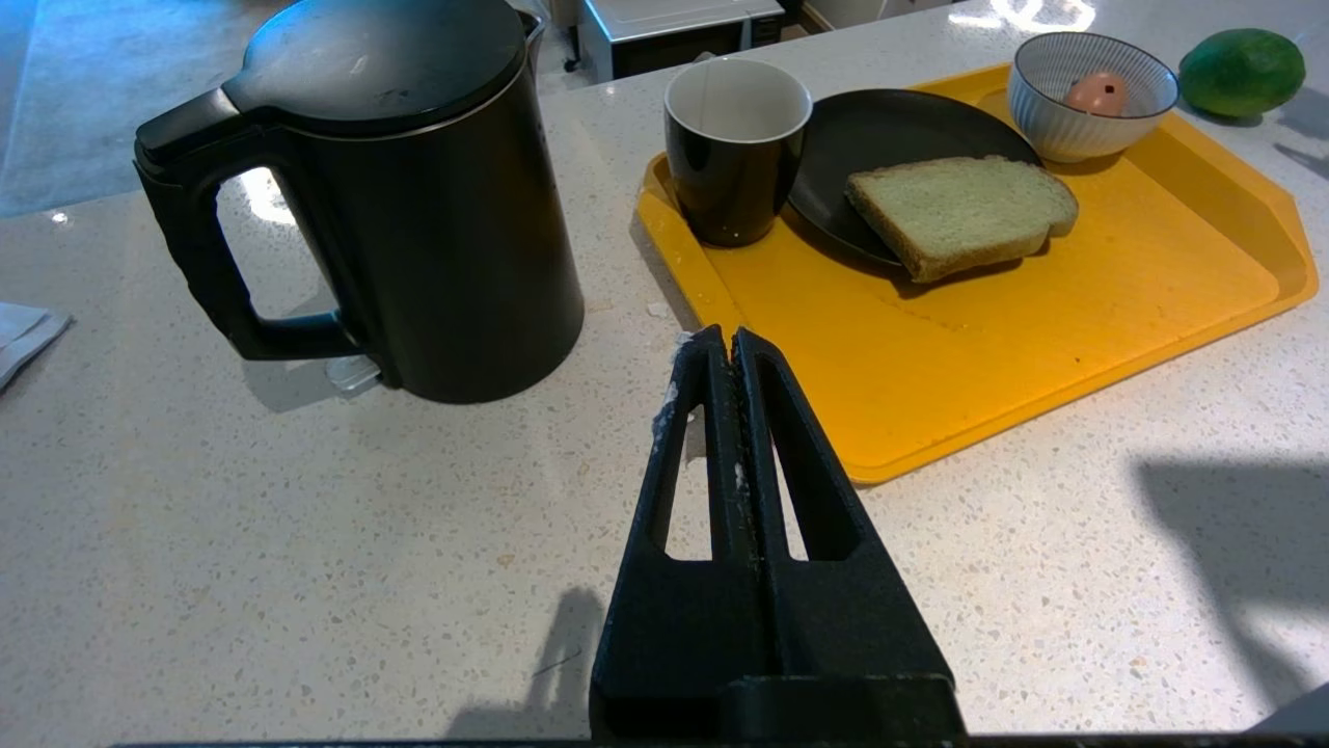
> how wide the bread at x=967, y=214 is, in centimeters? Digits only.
14.0
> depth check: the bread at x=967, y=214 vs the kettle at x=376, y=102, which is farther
bread
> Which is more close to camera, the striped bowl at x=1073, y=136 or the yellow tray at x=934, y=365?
yellow tray
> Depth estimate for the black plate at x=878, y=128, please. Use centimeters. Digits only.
53.9
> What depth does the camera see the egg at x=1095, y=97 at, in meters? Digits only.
0.507
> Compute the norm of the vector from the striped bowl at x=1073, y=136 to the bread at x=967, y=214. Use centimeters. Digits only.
12.4
